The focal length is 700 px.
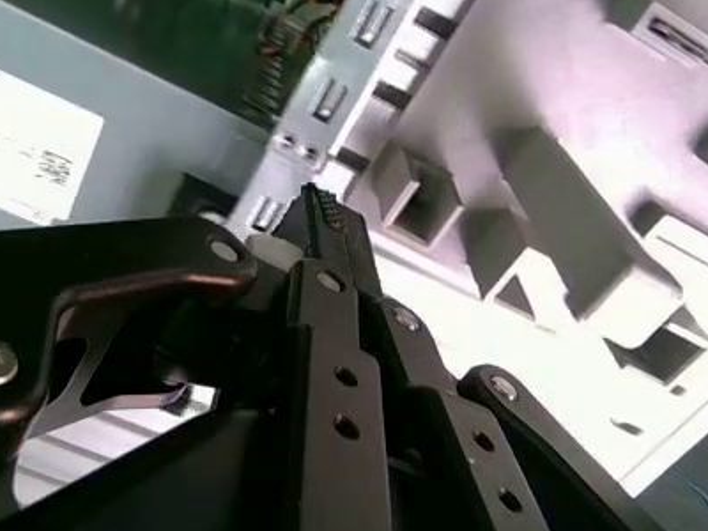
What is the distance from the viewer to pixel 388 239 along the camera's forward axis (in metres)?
0.396

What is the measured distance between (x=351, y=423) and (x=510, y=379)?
2.03 inches

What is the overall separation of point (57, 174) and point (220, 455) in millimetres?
150

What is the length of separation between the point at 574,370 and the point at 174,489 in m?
0.414

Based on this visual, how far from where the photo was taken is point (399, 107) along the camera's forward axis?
0.360 metres

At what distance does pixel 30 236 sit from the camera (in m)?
0.092

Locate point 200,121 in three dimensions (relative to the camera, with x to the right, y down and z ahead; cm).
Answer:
(-4.4, -4.1, 19.8)

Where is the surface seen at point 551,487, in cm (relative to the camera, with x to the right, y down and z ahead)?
(3.0, 3.4, 11.0)

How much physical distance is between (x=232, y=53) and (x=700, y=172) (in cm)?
26.1

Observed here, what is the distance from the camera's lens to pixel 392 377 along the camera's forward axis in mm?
113

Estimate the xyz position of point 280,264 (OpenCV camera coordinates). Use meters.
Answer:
(-0.014, 0.000, 0.130)

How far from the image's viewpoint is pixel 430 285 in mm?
416

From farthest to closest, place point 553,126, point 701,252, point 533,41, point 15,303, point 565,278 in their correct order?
point 701,252, point 553,126, point 533,41, point 565,278, point 15,303

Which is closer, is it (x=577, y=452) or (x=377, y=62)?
(x=577, y=452)

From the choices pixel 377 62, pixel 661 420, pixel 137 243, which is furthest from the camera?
pixel 661 420

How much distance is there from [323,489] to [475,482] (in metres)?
0.023

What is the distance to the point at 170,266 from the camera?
103 millimetres

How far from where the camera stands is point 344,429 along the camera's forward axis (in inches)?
3.48

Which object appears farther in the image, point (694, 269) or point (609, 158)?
point (694, 269)

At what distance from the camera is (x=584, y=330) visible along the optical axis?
43.5 centimetres

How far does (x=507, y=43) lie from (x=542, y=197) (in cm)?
7.6

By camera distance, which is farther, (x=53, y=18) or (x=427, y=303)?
(x=427, y=303)

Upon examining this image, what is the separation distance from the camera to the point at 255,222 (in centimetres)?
20.1
